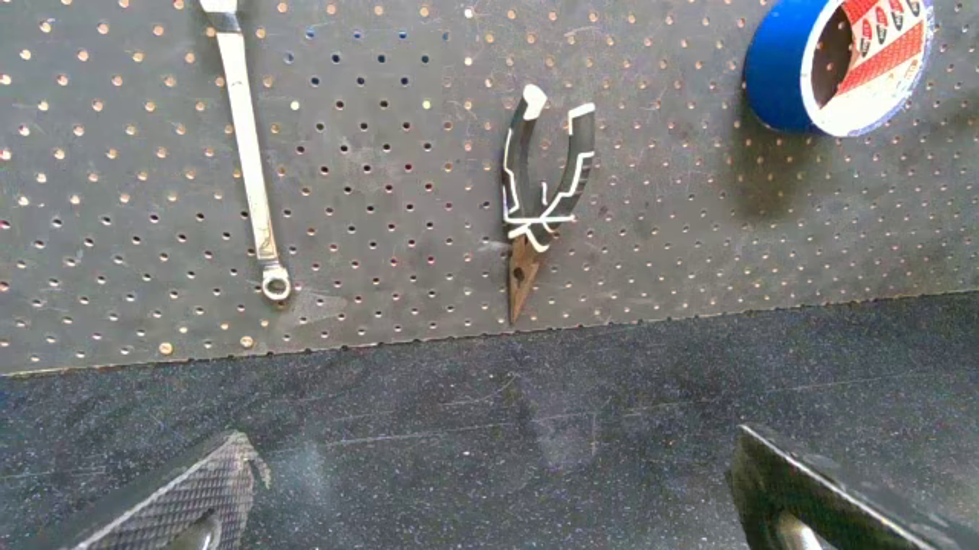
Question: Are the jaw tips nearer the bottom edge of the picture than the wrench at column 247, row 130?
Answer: yes

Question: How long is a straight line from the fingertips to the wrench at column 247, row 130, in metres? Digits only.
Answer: 0.261

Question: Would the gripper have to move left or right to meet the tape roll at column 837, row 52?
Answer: right

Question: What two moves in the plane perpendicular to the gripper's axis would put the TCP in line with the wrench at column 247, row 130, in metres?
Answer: left: 0.149 / up: 0.022

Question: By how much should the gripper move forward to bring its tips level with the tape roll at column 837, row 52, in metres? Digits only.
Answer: 0.313

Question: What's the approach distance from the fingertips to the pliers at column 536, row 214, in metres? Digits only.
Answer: 0.254

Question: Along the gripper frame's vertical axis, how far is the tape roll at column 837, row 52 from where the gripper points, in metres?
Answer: up: 0.061

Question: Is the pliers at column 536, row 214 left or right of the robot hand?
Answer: right

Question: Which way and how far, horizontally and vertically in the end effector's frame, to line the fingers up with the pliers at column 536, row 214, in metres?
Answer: right: 0.022 / down: 0.040

